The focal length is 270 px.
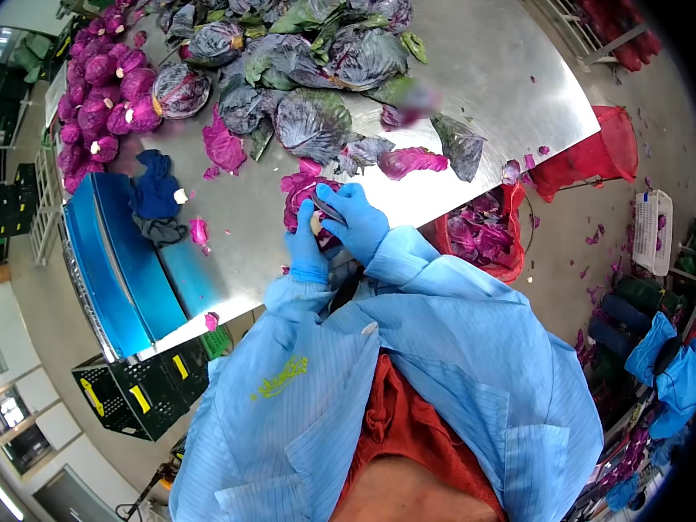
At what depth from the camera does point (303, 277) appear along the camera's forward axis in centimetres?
39.0

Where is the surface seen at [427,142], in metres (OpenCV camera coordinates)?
(0.170, -0.243, 0.499)

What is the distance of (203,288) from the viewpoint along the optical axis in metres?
0.612

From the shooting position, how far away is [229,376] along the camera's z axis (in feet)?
0.764

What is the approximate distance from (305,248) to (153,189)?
19.04 inches

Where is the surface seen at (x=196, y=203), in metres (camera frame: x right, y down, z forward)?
(-0.369, -0.144, 0.570)

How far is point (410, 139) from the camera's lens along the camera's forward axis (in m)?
0.503

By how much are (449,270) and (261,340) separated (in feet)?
0.927

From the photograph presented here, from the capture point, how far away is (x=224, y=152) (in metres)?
0.524

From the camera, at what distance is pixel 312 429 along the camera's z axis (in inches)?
6.67

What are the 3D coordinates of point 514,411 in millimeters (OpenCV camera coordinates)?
(137, 117, 157)

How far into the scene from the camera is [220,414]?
19.3 centimetres

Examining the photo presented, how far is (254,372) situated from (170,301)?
1.573 ft

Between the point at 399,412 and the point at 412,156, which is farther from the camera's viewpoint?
the point at 412,156

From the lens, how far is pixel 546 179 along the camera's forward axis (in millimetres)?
928

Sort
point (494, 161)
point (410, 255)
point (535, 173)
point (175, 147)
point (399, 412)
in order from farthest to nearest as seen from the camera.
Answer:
point (535, 173)
point (175, 147)
point (494, 161)
point (410, 255)
point (399, 412)

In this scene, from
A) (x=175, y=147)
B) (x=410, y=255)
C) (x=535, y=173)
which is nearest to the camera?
(x=410, y=255)

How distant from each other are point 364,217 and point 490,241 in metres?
0.540

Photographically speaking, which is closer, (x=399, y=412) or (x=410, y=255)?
(x=399, y=412)

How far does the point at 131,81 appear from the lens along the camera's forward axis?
40.8cm

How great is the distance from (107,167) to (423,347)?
3.274 feet

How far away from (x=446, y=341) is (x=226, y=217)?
1.749 ft
